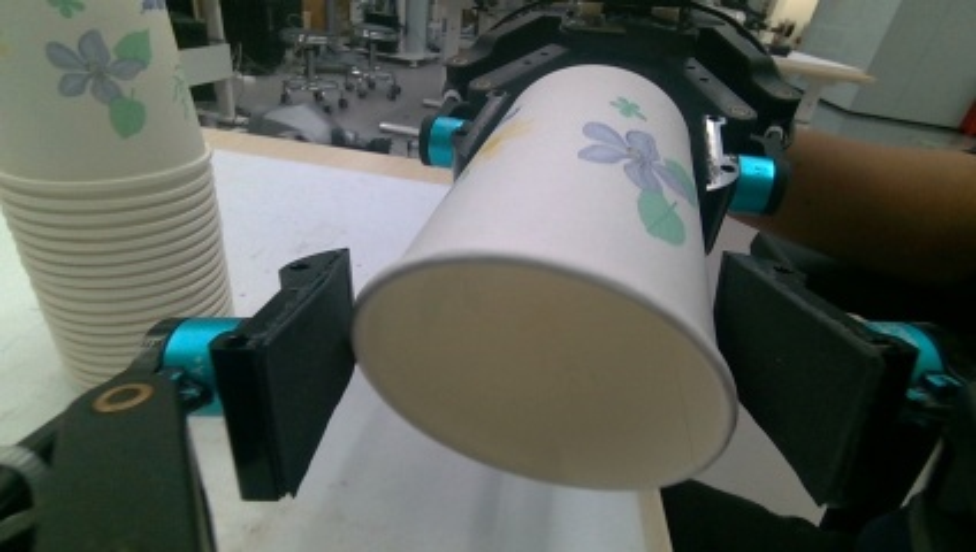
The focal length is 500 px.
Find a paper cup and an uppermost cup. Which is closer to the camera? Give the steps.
Paper cup: pixel (532, 334), depth ≈ 8.7 cm
Uppermost cup: pixel (100, 123), depth ≈ 16.9 cm
Comparison: 8.7 < 16.9
Closer to the camera: paper cup
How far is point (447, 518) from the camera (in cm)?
19.3
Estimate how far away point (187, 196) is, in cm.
20.0
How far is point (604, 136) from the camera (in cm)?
10.8
